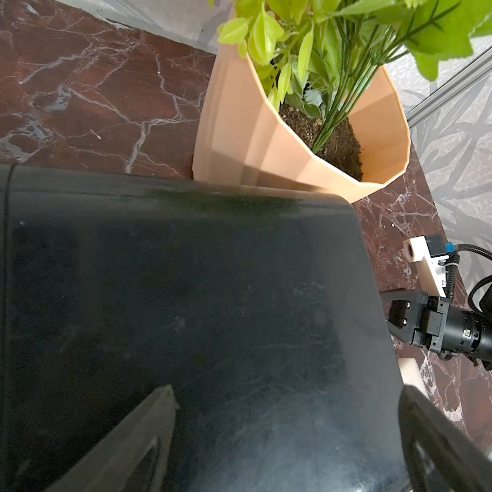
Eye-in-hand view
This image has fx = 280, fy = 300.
Operator: Check whether the flowerpot seen at (251, 151) sits less than 34 cm away from the jaw tips. (yes/no)
Robot: yes
